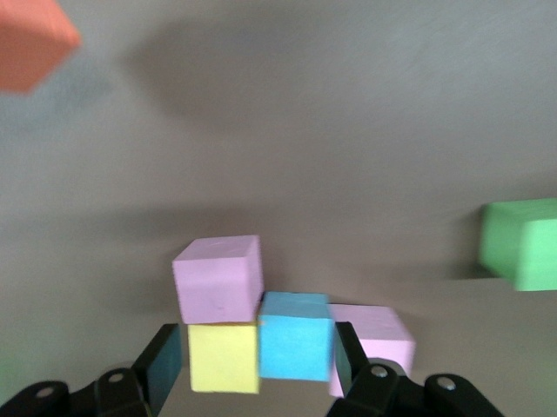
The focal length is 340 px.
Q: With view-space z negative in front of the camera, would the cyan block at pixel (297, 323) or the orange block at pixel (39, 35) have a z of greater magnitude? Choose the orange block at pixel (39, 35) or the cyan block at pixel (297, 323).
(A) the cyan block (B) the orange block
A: (A)
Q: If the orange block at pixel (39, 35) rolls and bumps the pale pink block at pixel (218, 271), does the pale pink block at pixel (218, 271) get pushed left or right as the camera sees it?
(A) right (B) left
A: (A)
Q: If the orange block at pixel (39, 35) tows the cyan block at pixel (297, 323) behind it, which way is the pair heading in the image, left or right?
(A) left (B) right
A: (A)
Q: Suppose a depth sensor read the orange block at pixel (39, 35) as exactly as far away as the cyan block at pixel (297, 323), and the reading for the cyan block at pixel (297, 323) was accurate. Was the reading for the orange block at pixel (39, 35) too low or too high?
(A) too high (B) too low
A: (A)
